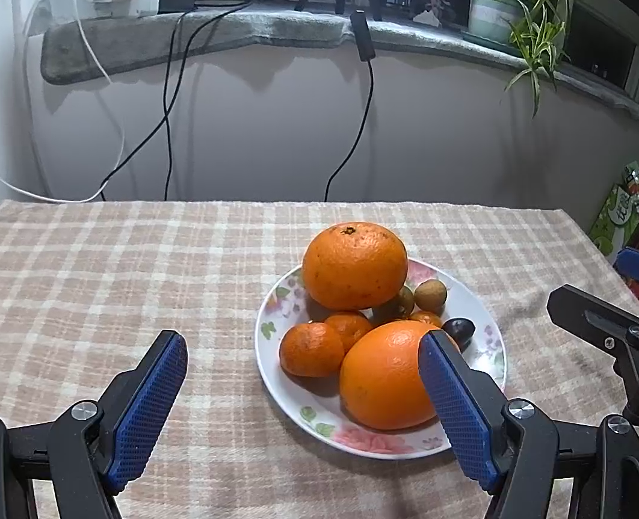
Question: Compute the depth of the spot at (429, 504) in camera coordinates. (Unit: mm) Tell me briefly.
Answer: About 184 mm.

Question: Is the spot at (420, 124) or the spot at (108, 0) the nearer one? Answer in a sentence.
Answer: The spot at (108, 0) is nearer the lens.

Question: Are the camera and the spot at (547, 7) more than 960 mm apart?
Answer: No.

